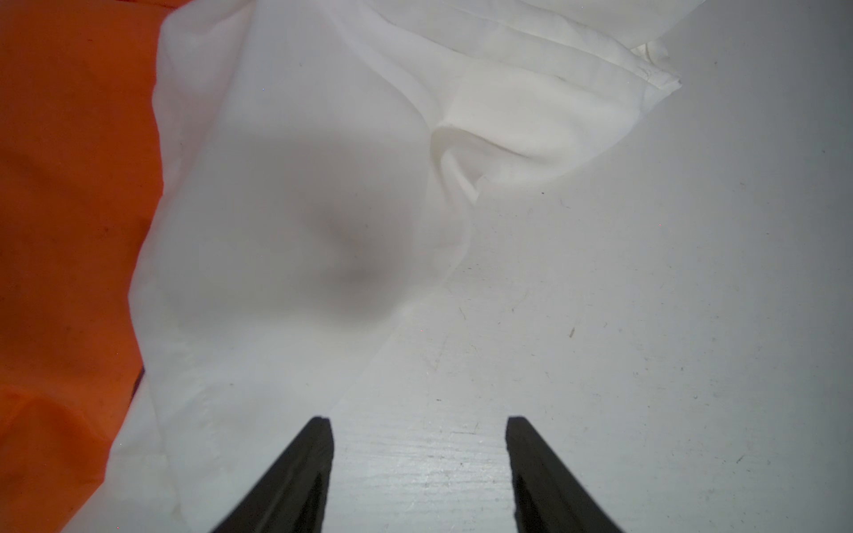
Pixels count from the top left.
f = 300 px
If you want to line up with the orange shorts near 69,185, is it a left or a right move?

Confirmed: left.

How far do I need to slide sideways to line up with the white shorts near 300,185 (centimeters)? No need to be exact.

6 centimeters to the left or so.

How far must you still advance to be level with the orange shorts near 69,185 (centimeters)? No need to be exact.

Close to 9 centimeters.

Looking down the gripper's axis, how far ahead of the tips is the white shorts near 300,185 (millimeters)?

Roughly 78 millimeters.

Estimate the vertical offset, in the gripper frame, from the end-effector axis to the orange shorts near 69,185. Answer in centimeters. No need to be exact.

Shift 5 centimeters up.

